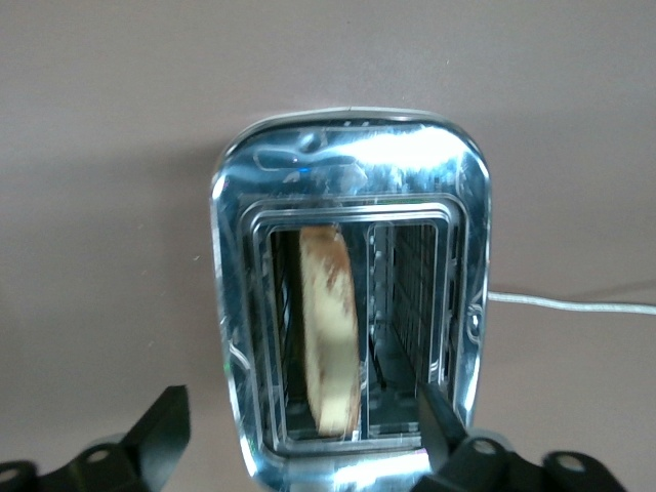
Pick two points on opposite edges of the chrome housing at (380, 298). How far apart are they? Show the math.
Real size ≈ 14.9 cm
Edge pixels: (217, 300), (484, 298)
Size in the image = √((484 − 217)² + (300 − 298)²) = 267 px
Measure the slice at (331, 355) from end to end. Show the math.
Real size ≈ 11.1 cm
Edge pixels: (325, 225), (335, 436)
Size in the image = √((335 − 325)² + (436 − 225)²) = 211 px
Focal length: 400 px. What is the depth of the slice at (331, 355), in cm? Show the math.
Distance = focal length × real size ÷ size in the image = 400 × 11.1 ÷ 211 = 21.0 cm
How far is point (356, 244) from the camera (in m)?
0.213
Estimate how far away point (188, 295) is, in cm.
40.0
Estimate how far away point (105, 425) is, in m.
0.440
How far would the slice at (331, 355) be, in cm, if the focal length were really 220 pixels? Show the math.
Distance = focal length × real size ÷ size in the image = 220 × 11.1 ÷ 211 = 11.6 cm
